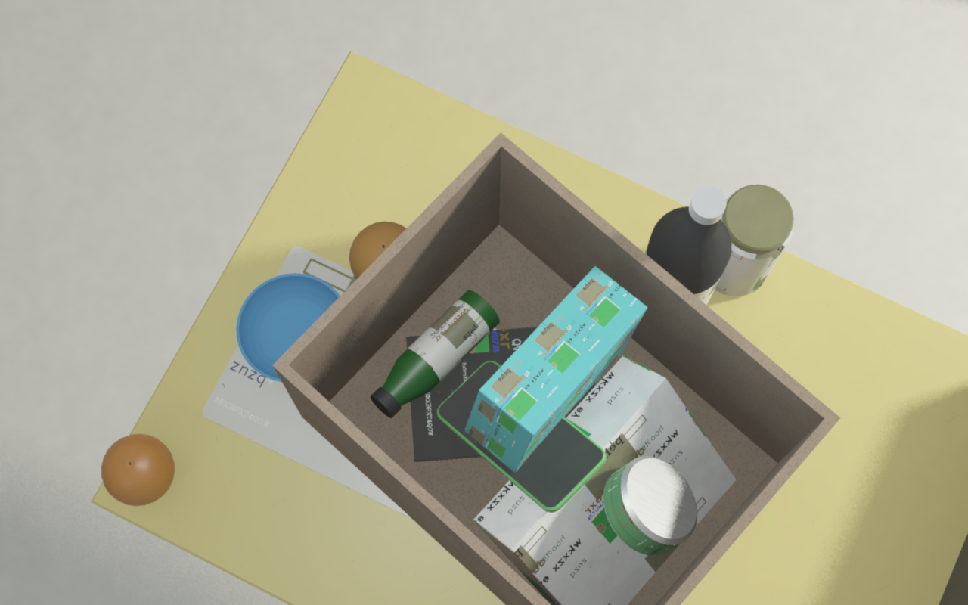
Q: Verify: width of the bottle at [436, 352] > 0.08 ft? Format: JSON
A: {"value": true}
